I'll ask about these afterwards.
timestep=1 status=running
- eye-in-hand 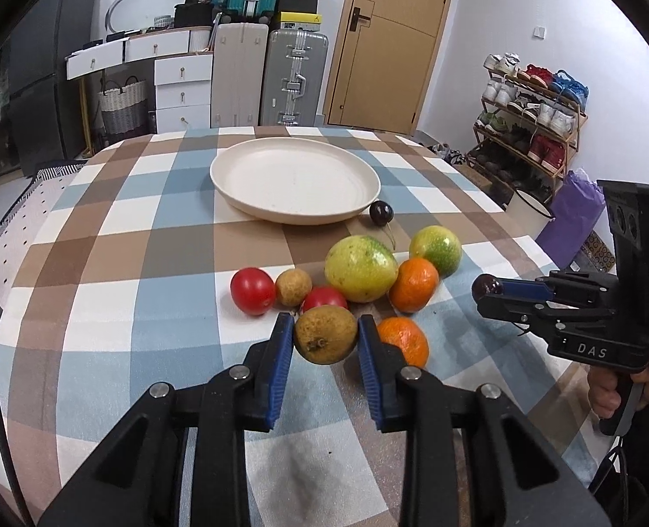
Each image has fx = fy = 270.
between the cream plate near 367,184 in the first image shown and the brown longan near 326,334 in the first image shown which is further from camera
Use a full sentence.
Of the cream plate near 367,184 in the first image shown and the brown longan near 326,334 in the first image shown, the camera is farther from the cream plate.
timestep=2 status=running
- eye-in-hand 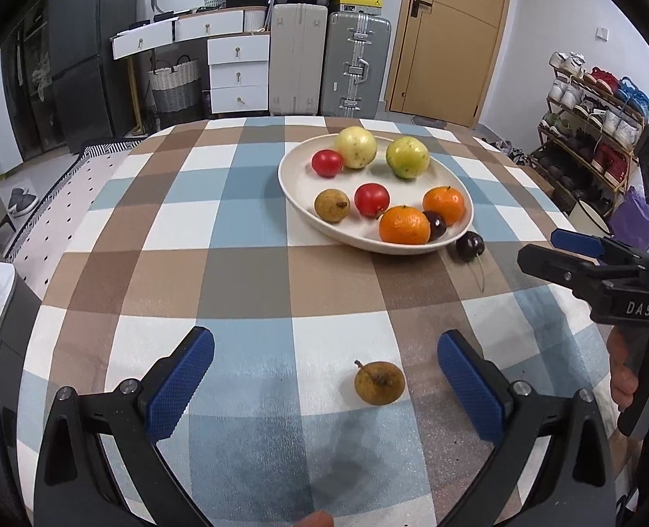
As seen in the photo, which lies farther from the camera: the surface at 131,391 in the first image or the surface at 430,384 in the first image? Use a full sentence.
When the surface at 131,391 in the first image and the surface at 430,384 in the first image are compared by camera distance, the farther is the surface at 131,391 in the first image.
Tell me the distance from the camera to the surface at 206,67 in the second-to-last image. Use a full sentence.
From where the picture was taken, the surface at 206,67 in the second-to-last image is about 130.7 centimetres away.
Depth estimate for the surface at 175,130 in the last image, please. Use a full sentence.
In camera coordinates, the surface at 175,130 in the last image has a depth of 40.4 centimetres.
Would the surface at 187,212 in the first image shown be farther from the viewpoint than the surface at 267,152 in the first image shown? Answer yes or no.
No.
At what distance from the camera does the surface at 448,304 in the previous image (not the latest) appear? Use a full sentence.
The estimated depth of the surface at 448,304 in the previous image (not the latest) from the camera is 25.1 centimetres.
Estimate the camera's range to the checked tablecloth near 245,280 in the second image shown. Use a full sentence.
The z-distance from the camera to the checked tablecloth near 245,280 in the second image shown is 21.6 centimetres.
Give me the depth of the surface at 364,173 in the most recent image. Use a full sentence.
The surface at 364,173 in the most recent image sits 33.3 centimetres from the camera.
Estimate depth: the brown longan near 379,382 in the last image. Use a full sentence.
The distance from the camera to the brown longan near 379,382 in the last image is 14.5 centimetres.
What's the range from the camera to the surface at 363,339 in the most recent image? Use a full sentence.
Looking through the camera, the surface at 363,339 in the most recent image is about 19.2 centimetres away.
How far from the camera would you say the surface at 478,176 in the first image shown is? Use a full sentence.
The surface at 478,176 in the first image shown sits 159.0 centimetres from the camera.
